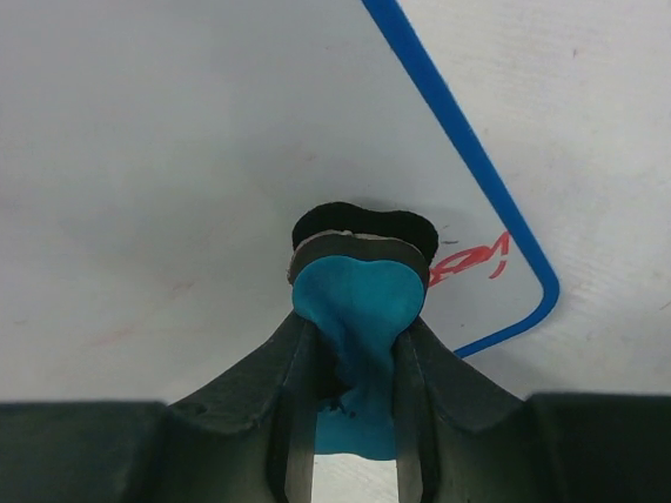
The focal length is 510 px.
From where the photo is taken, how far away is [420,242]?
0.441ft

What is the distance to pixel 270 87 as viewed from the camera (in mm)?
116

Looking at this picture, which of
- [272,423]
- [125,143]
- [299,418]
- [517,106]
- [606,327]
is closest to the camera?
[272,423]

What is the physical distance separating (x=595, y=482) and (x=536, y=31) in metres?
0.220

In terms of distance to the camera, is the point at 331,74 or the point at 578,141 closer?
the point at 331,74

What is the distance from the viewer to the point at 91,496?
0.106 feet

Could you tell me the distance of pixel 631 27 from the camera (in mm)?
193

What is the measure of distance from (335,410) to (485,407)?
2.62 inches

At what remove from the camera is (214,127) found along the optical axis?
0.122 meters

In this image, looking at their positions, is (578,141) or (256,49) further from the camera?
(578,141)

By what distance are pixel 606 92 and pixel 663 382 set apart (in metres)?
0.112

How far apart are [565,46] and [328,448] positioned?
180mm

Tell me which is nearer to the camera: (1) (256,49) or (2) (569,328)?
(1) (256,49)

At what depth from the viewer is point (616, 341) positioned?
0.180 meters

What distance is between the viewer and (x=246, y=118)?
120 mm

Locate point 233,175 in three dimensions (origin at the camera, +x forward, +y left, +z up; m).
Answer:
(0.129, 0.025, 0.019)

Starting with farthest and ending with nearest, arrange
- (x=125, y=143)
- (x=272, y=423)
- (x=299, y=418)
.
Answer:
1. (x=125, y=143)
2. (x=299, y=418)
3. (x=272, y=423)

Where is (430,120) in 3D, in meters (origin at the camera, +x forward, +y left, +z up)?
(0.121, -0.023, 0.031)

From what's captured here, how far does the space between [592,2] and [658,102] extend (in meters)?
0.051

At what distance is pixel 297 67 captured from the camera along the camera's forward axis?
0.371ft

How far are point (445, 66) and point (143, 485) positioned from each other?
0.728 feet

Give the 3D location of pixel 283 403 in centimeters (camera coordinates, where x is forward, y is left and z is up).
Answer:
(8.2, 0.8, -2.4)

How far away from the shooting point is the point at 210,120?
121mm
